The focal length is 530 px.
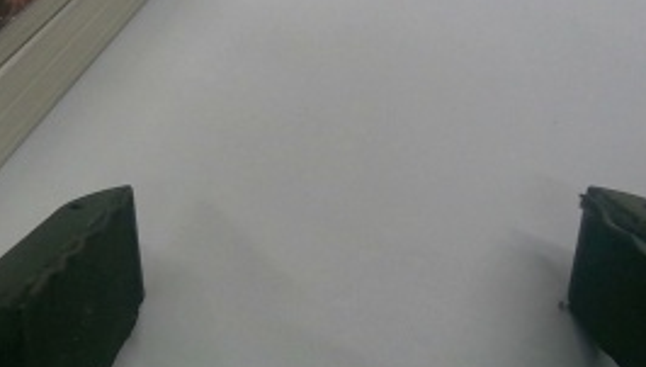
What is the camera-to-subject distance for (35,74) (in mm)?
110

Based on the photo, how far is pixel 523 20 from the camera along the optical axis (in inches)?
5.37

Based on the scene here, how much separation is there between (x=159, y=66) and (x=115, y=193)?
52 mm

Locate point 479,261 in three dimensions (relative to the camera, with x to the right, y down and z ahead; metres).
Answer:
(0.031, 0.015, 0.105)

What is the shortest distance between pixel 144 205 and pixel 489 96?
8.2 centimetres

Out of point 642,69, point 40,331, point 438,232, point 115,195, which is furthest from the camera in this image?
point 642,69

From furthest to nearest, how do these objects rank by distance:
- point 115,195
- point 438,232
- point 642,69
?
point 642,69 → point 438,232 → point 115,195

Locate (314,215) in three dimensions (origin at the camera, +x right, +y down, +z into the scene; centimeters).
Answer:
(-0.2, 0.7, 10.9)

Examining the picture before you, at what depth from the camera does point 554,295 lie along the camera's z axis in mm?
102

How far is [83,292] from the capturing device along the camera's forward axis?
69 mm

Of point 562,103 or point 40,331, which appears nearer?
point 40,331

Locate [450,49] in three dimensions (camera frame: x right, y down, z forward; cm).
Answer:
(3.1, -3.3, 13.1)

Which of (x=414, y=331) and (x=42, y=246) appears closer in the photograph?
(x=42, y=246)

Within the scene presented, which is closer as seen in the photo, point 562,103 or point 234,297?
point 234,297

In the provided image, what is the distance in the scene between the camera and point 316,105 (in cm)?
12.3

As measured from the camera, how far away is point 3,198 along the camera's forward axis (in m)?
0.109

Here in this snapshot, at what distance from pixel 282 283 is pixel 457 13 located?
0.275 feet

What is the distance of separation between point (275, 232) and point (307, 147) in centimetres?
2.1

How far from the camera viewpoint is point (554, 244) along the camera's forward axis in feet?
0.353

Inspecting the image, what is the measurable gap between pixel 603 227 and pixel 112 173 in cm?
9.4

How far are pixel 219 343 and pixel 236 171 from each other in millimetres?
36

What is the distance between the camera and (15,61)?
0.341 ft

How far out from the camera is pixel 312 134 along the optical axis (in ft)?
0.389
